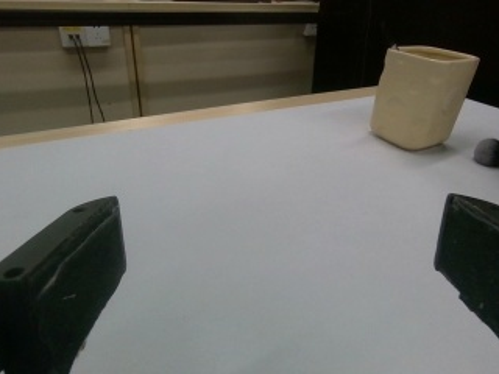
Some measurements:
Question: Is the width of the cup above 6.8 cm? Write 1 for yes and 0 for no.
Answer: 1

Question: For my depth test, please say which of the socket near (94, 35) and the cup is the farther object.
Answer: the socket

